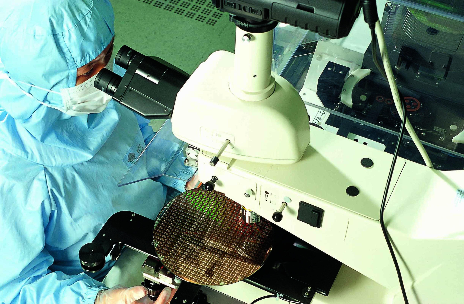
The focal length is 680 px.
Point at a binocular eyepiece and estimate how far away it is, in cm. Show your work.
Location: (111, 77)
Endpoints: (100, 90), (132, 48)
Apparent size = √((132 - 100)² + (90 - 48)²) = 53 px
Physical size ≈ 8.9 cm
Depth = focal length × physical size / apparent size = 680 × 8.9 / 53 = 114.2 cm
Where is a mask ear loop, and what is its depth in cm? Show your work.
Location: (31, 94)
Endpoints: (8, 79), (59, 109)
Apparent size = √((59 - 8)² + (109 - 79)²) = 59 px
Physical size ≈ 12.5 cm
Depth = focal length × physical size / apparent size = 680 × 12.5 / 59 = 144.1 cm
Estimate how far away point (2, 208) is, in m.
1.44
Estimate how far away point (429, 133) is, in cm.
161.9
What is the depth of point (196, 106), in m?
1.06
